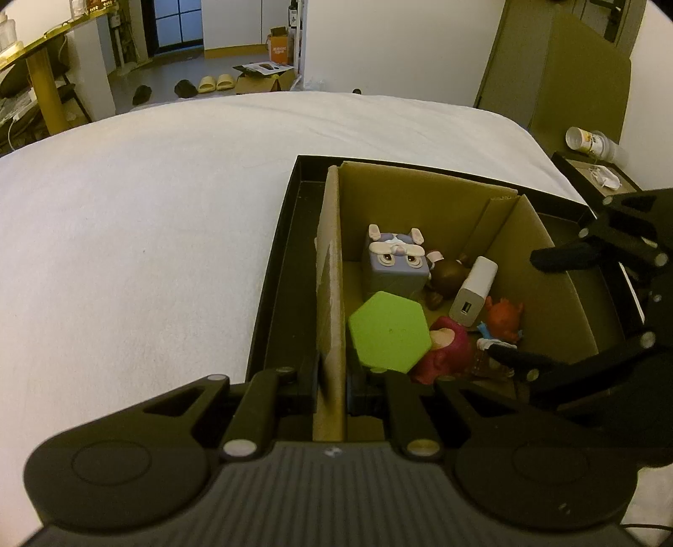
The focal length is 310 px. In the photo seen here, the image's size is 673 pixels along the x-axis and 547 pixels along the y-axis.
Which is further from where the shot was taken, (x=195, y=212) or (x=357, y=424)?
(x=195, y=212)

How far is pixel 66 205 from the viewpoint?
30.3 centimetres

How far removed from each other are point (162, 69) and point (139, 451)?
8.897 feet

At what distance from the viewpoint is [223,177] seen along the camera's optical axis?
335 millimetres

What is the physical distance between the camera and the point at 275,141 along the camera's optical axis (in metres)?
0.383

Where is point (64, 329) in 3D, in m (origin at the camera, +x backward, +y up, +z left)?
(-0.212, -0.043, 0.251)

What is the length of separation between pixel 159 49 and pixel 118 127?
9.291ft

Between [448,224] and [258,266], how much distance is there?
161 mm

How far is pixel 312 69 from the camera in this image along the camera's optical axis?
3.911 feet

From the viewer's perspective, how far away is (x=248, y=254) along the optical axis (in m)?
0.274

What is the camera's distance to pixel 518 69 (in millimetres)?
944

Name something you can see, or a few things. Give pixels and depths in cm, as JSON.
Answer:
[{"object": "bed", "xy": [147, 211], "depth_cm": 30.0}, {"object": "cardboard box", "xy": [330, 269], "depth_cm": 14.3}]

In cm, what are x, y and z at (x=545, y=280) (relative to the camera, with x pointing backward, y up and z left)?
(-17.8, 0.2, -14.4)

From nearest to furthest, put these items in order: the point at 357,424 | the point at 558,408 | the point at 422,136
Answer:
the point at 558,408 → the point at 357,424 → the point at 422,136

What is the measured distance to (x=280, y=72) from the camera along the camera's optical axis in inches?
46.84

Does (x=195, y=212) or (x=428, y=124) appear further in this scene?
(x=428, y=124)

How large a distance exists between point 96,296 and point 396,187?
27.9 centimetres

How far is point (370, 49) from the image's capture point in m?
1.123
